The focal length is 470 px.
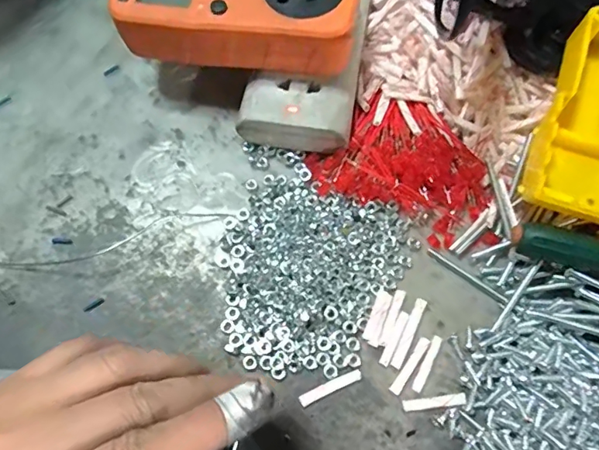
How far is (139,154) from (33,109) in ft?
0.25

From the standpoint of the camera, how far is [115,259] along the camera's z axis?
0.26 m

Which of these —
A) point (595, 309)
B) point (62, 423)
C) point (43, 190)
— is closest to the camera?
point (62, 423)

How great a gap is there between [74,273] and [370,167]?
0.557 ft

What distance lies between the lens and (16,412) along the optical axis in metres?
0.15

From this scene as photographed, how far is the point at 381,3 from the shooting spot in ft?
0.98

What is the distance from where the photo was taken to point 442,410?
0.749 ft

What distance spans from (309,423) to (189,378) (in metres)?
0.08

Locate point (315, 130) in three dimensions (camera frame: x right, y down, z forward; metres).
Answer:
(0.009, -0.051, 0.256)

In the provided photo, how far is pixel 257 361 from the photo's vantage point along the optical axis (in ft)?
0.78

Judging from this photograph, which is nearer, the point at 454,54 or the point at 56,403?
the point at 56,403

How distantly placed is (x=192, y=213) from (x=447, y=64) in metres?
0.17

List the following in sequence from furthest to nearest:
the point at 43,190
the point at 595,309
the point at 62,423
the point at 43,190 → the point at 595,309 → the point at 62,423

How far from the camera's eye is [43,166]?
27.6cm

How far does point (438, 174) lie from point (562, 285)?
84 mm

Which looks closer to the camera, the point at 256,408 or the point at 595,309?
the point at 256,408

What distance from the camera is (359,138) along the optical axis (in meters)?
0.27

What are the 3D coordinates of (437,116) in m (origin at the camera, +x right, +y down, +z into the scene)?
(0.081, -0.063, 0.277)

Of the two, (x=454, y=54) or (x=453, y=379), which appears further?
(x=454, y=54)

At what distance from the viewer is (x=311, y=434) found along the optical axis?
0.23m

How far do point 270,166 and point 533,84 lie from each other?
16.3 centimetres

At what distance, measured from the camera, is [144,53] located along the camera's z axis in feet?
0.86

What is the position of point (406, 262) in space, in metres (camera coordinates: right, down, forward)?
(0.058, 0.020, 0.257)
